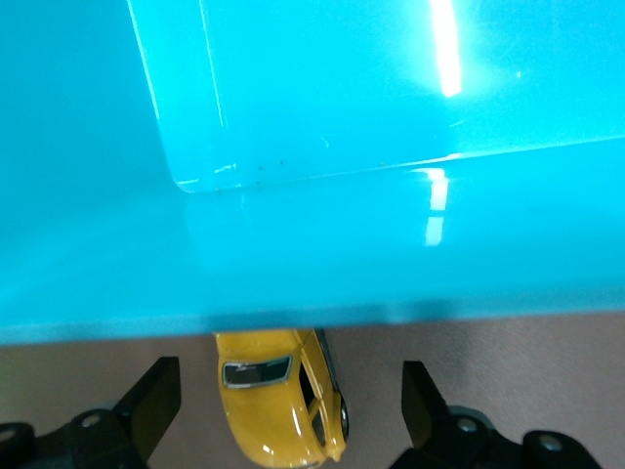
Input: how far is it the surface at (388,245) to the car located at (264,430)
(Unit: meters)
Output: Approx. 0.105 meters.
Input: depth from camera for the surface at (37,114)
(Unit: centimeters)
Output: Approx. 10.6 centimeters.
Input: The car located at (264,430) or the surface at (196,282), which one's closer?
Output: The surface at (196,282).
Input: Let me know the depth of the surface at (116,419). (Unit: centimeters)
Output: Approx. 10.6 centimeters.
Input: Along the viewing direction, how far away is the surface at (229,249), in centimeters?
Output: Approx. 10.7 centimeters.
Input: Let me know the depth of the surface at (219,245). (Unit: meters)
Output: Approx. 0.110 meters.
